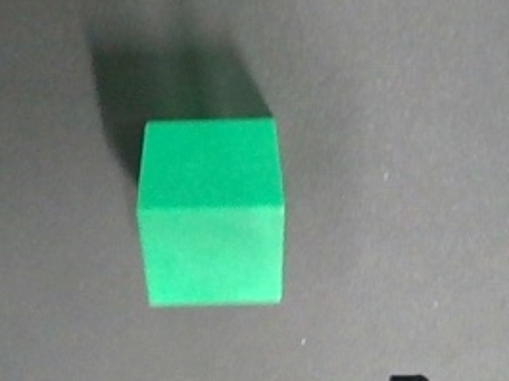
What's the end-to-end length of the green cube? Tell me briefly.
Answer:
Probably 48 mm.
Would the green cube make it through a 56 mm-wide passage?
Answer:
Yes.
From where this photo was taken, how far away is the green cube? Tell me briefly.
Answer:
Roughly 183 mm from the viewpoint.
